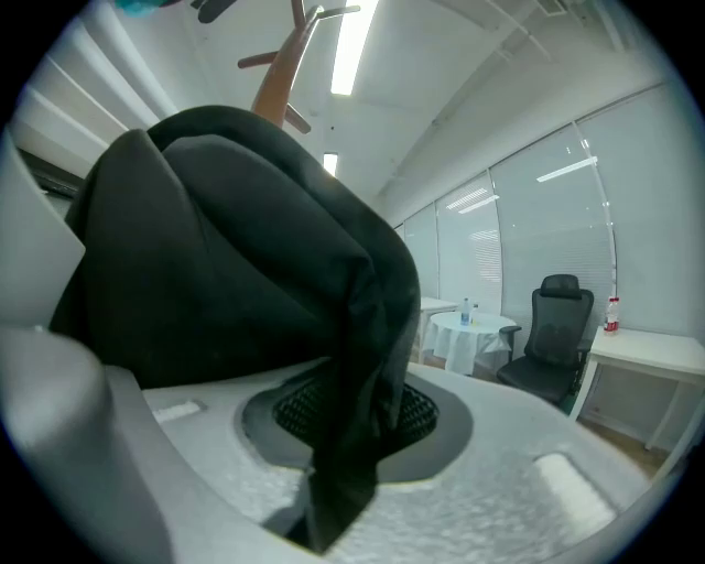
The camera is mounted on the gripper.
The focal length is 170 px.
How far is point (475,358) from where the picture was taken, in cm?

104.5 cm.

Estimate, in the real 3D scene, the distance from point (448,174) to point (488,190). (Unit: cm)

Estimated: 80.7 cm.

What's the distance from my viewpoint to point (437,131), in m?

Its depth is about 2.113 m.

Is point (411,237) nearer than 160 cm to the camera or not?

no

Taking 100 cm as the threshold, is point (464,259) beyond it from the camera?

yes

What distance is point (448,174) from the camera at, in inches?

Depth: 83.1 in.

